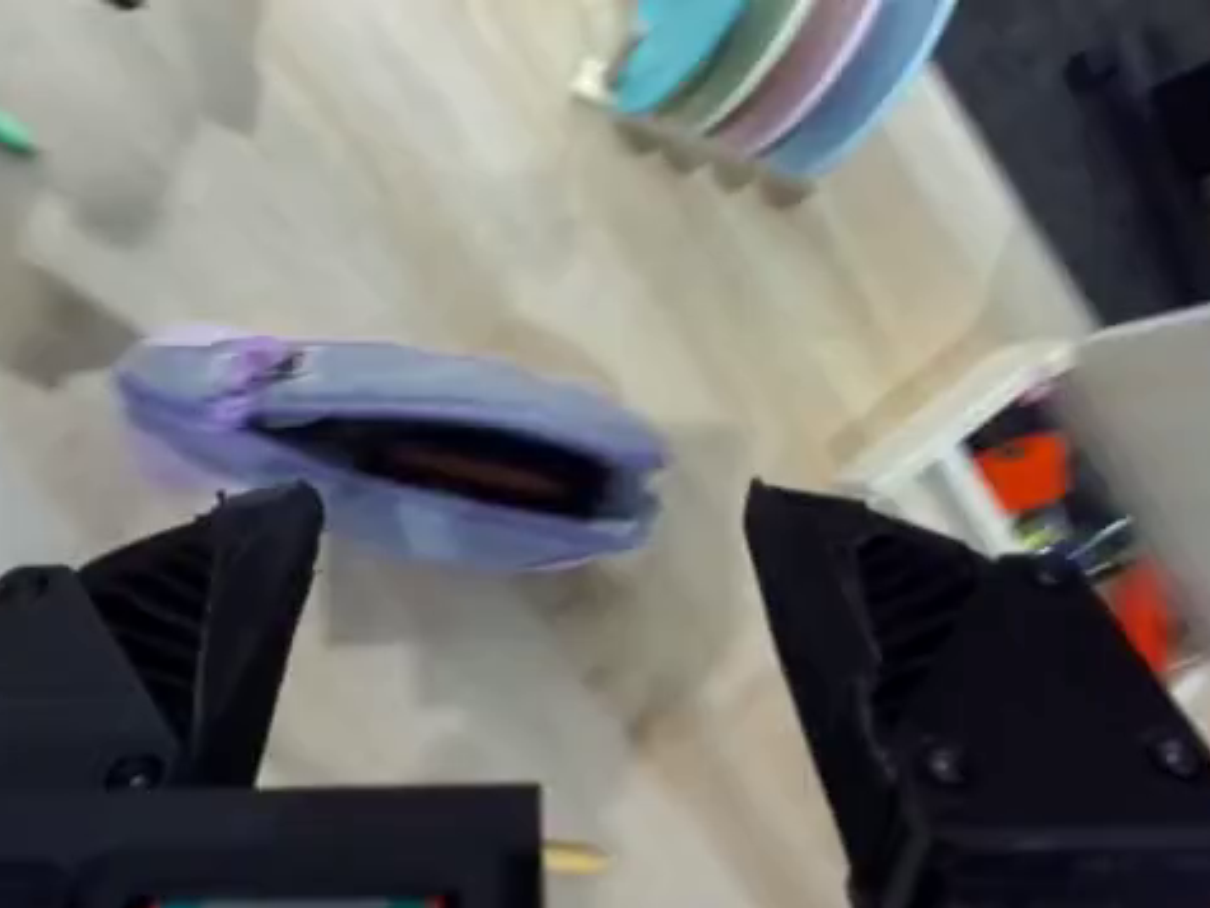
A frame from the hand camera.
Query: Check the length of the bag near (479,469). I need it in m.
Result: I'd guess 0.207 m.
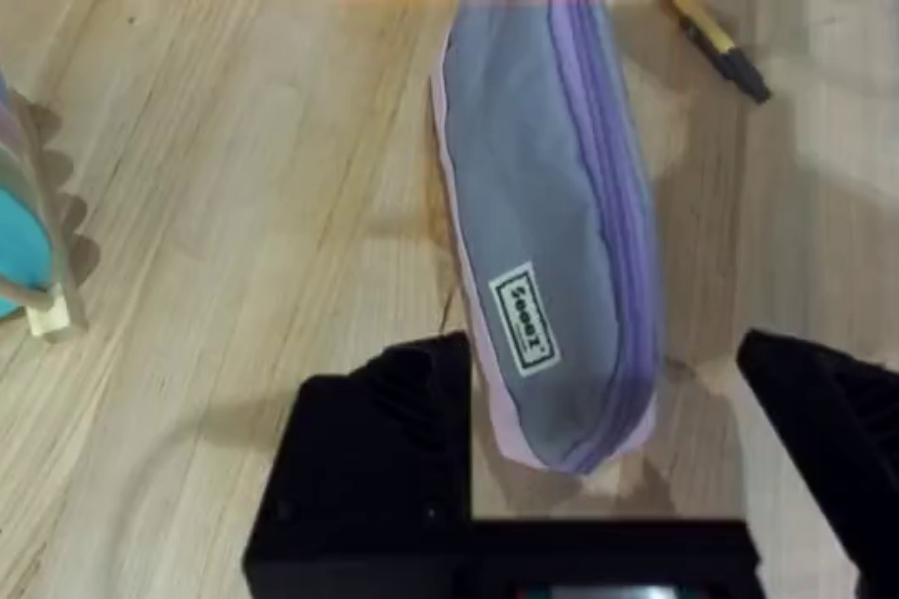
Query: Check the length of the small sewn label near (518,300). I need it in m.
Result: I'd guess 0.039 m.
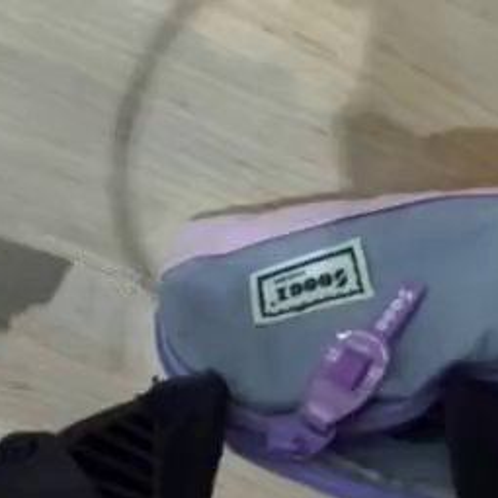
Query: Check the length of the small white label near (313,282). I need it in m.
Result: I'd guess 0.039 m.
